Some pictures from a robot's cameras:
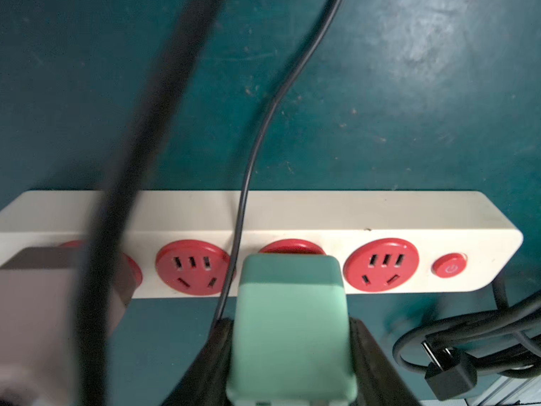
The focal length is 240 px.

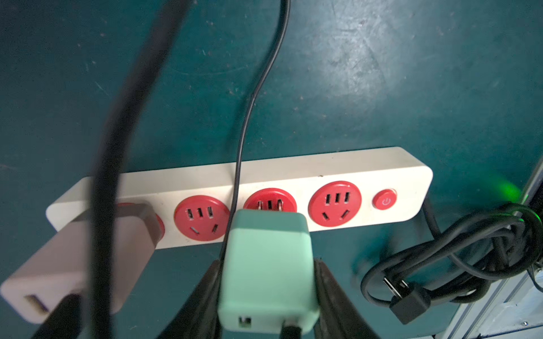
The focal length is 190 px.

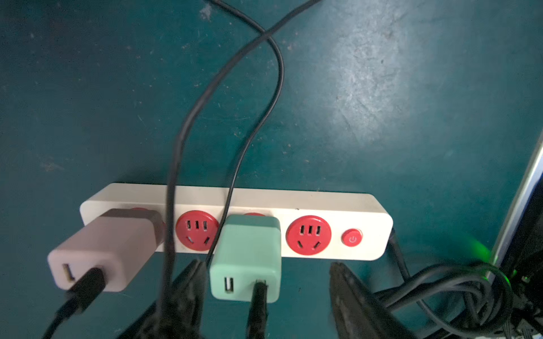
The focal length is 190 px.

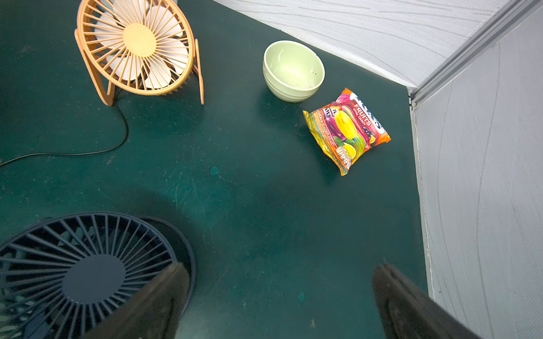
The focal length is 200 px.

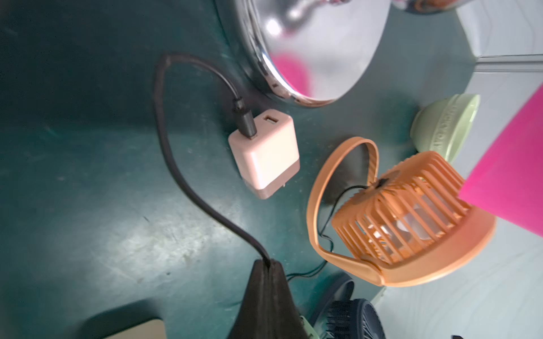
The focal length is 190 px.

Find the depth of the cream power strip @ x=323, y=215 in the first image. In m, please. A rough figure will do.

0.11 m.

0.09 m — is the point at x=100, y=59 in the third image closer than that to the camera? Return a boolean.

False

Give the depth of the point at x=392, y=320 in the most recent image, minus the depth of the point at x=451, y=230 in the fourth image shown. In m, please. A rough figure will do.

0.40 m.

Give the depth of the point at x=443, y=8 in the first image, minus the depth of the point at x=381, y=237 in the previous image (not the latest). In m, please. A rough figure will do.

-0.27 m.

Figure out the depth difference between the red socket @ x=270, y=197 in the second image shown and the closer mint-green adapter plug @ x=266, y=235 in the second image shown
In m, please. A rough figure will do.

0.03 m.

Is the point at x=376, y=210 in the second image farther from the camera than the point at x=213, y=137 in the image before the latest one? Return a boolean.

False

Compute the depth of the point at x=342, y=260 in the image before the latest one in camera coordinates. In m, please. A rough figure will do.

0.31 m.

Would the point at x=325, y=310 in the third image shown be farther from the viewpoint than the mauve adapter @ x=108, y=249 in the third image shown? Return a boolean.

True

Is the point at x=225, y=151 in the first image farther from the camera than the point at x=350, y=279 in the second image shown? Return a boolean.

False

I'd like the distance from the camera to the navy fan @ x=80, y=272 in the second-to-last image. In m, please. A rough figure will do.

0.16 m.

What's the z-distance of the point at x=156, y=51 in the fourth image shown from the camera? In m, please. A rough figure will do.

0.28 m.

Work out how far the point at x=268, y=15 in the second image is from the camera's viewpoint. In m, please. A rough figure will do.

0.10 m.

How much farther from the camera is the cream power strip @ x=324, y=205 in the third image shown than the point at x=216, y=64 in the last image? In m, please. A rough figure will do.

0.04 m.

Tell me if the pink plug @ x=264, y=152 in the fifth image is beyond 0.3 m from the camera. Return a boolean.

False

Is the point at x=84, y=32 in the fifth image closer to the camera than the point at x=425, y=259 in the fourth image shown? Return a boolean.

True

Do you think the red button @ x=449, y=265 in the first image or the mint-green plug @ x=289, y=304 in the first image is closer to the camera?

The mint-green plug.

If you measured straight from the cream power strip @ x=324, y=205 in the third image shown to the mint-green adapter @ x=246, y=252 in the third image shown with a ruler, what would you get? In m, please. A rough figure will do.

0.07 m.

